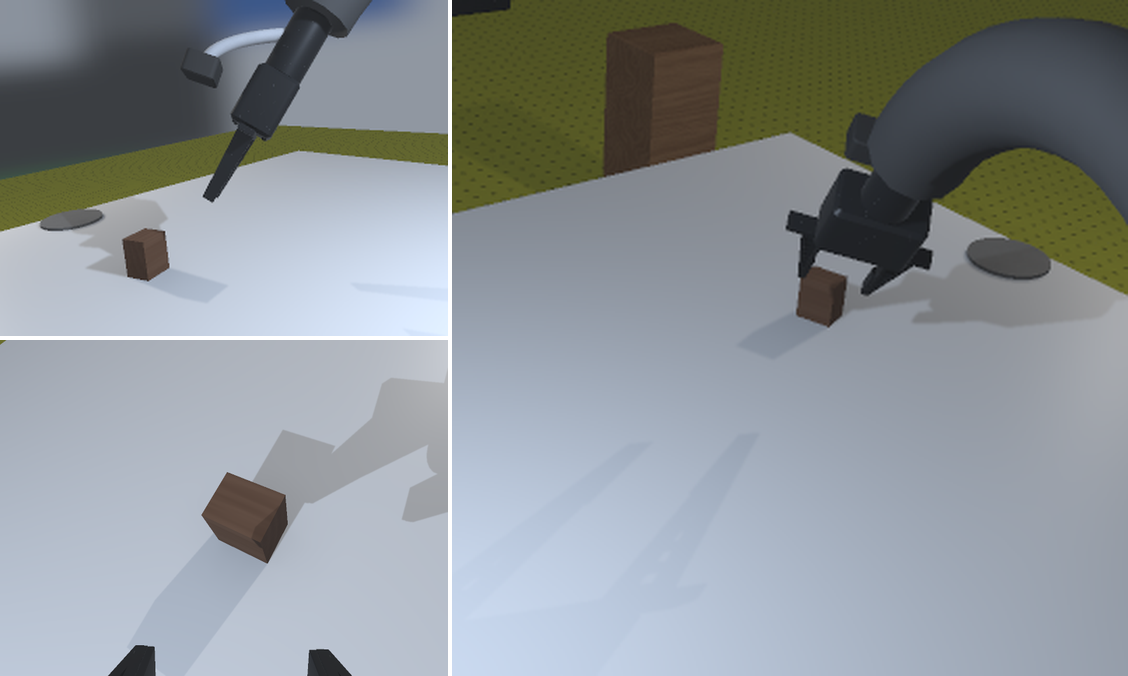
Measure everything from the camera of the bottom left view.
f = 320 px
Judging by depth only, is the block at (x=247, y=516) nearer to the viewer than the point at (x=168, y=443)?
Yes
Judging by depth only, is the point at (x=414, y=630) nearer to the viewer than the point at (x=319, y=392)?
Yes
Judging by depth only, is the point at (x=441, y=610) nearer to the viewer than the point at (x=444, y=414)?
Yes
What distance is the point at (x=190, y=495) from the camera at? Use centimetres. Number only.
23.1
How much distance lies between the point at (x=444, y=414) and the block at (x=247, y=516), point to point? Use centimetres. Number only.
15.9
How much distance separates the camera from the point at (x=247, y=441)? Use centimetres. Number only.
24.0
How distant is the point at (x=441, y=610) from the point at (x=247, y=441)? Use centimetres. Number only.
15.9
